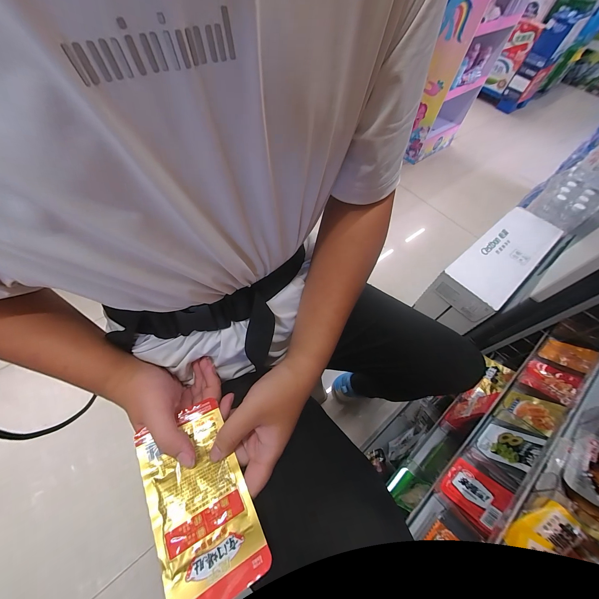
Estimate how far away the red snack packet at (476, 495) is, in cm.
40.1
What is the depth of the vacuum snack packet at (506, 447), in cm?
42.6
